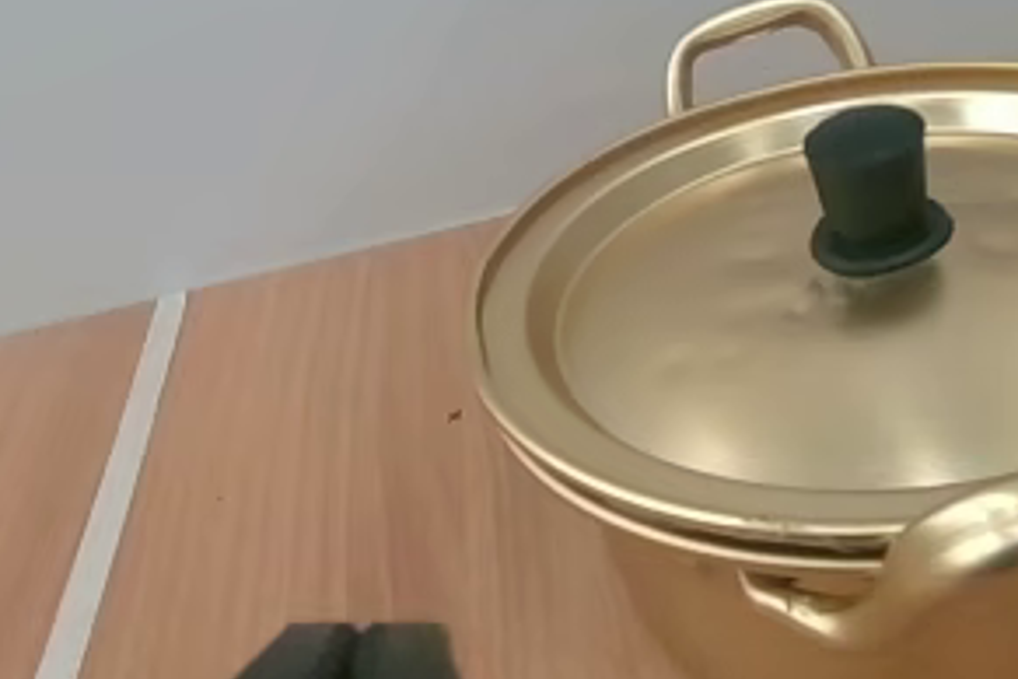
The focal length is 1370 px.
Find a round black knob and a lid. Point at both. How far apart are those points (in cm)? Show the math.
Round black knob: at (883, 222), depth ≈ 25.9 cm
Lid: at (750, 334), depth ≈ 25.9 cm
Offset in the image plane ≈ 3.3 cm
Depth offset = 25.9 − 25.9 = 0.0 cm
Straight-line distance = √(offset in the image plane² + depth offset²) = √(3.3² + 0.0²) = 3.3 cm
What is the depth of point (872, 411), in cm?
23.3
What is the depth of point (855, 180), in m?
0.254
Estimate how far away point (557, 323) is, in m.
0.292
